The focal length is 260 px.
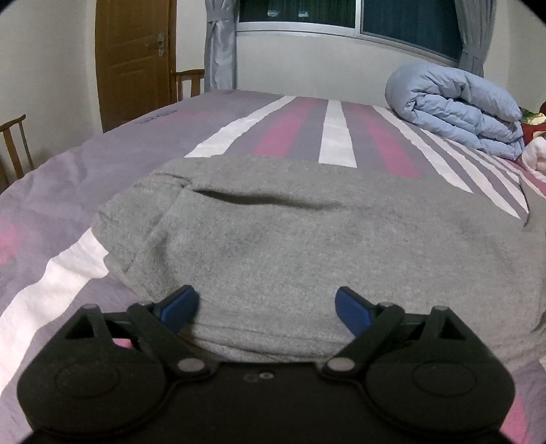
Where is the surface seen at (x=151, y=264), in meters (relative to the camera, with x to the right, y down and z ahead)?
(-0.071, 0.019, 0.141)

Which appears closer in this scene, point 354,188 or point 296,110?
point 354,188

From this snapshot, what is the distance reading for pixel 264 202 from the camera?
7.77 inches

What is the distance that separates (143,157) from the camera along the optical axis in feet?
1.142

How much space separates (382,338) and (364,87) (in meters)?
1.713

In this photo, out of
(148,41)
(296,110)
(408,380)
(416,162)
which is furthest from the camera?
(148,41)

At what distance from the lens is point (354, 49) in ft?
4.047

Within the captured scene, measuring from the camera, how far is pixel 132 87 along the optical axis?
151.2 cm

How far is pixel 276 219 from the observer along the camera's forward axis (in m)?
0.186

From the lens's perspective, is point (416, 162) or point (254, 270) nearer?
point (254, 270)

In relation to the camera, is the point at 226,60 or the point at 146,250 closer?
the point at 146,250

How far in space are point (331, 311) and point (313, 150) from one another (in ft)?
0.971

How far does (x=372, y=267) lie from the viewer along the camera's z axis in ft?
0.526

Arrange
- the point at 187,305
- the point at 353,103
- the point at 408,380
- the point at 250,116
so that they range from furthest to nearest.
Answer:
the point at 353,103
the point at 250,116
the point at 187,305
the point at 408,380

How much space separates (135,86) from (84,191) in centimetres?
181.2

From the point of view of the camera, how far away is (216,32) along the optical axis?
1.188 m

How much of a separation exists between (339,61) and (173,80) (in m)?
1.135

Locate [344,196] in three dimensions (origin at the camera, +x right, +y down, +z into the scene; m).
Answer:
(0.067, -0.032, 0.214)

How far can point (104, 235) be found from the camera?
151 mm

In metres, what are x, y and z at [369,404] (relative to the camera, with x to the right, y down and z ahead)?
(0.023, 0.038, 0.044)

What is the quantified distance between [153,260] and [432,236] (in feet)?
0.707

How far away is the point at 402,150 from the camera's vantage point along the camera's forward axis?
0.419 m
